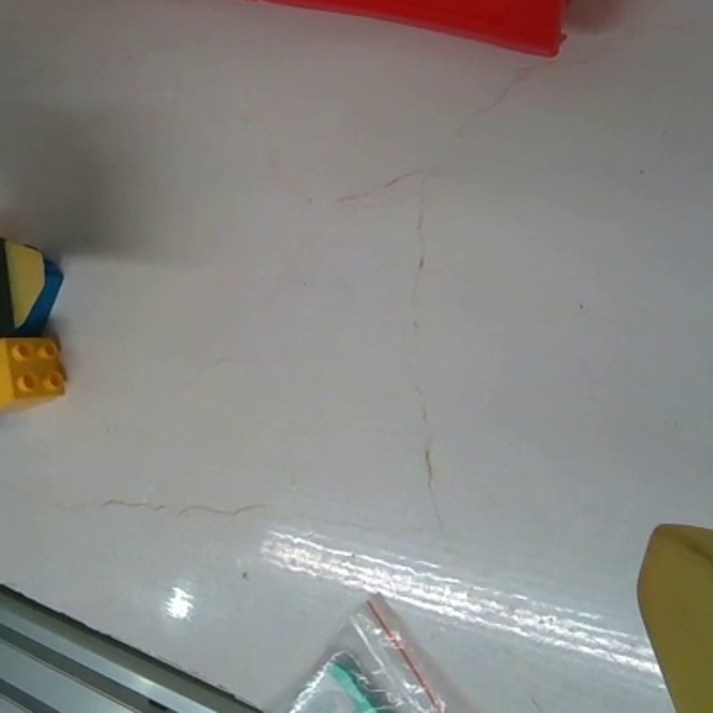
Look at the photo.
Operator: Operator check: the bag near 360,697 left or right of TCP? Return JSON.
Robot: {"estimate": "right"}
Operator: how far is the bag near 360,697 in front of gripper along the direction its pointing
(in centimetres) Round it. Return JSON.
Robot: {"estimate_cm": 10}
